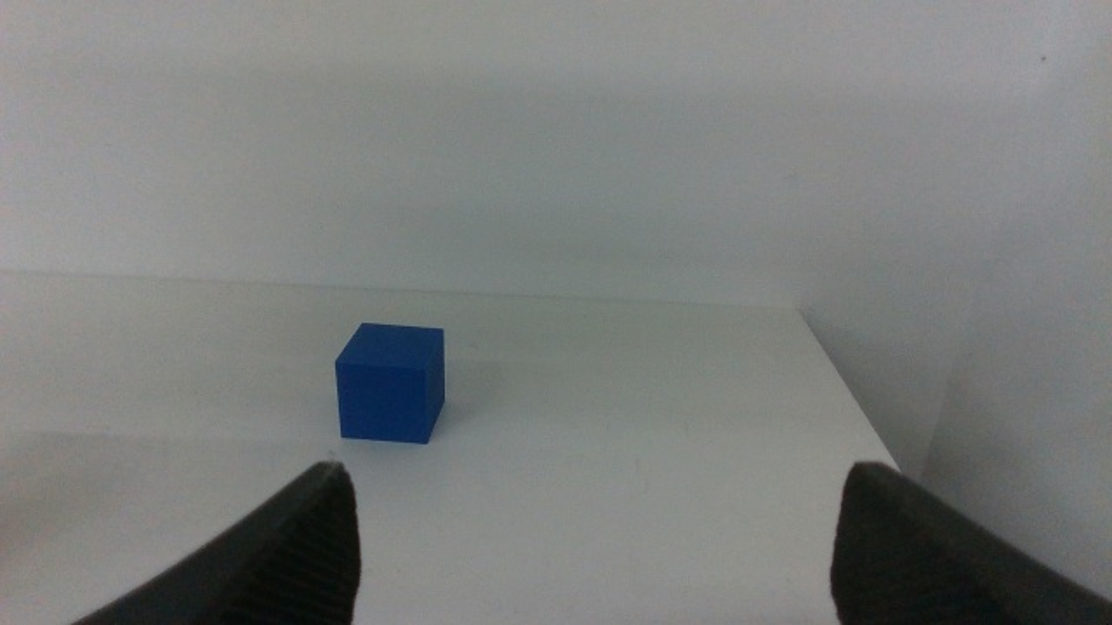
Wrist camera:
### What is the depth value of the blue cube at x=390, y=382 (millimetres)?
Approximately 436 millimetres.

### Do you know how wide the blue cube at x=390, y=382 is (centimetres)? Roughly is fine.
Around 6 centimetres across.

